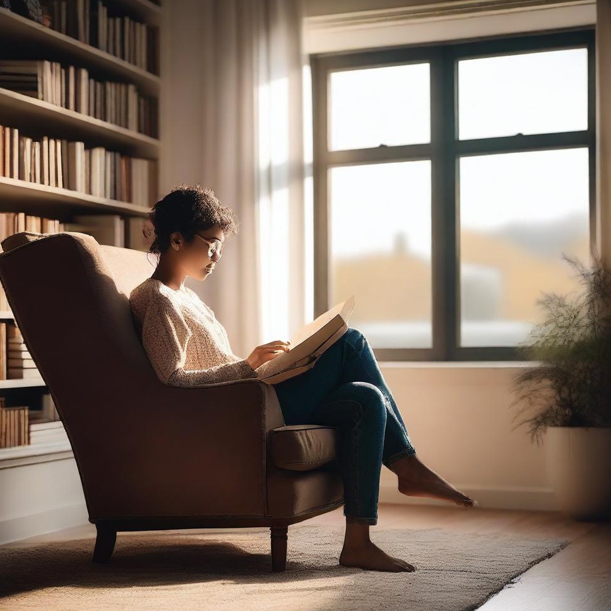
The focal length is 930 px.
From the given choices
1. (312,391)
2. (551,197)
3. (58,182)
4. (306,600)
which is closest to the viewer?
(306,600)

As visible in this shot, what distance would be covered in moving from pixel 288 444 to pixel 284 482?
0.37 feet

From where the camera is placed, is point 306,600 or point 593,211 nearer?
point 306,600

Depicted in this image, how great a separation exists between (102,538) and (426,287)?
2.25 metres

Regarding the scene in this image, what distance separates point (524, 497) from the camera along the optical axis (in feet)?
13.1

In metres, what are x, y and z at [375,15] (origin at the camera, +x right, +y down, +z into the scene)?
(0.32, -1.34, 4.27)

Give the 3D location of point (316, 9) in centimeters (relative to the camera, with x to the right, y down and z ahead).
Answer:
(5, -139, 436)

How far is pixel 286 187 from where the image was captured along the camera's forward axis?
167 inches

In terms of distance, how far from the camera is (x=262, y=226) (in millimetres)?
4208

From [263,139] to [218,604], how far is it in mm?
2511

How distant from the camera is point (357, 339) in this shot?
9.37 feet

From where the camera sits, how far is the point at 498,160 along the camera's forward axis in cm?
441

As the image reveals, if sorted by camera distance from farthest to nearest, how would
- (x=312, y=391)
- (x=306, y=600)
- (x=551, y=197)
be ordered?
1. (x=551, y=197)
2. (x=312, y=391)
3. (x=306, y=600)

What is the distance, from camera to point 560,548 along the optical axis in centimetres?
304

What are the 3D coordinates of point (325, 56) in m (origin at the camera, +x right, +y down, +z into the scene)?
(0.10, -1.25, 4.64)

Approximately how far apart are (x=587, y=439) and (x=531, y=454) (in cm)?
47

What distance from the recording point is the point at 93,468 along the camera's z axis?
267cm

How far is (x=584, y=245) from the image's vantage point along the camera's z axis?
4267 mm

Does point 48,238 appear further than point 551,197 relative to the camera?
No

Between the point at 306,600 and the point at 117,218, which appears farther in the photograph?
the point at 117,218

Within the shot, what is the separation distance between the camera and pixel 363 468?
2.56 metres

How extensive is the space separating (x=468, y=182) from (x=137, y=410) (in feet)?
7.89

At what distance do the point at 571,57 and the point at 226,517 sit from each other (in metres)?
2.87
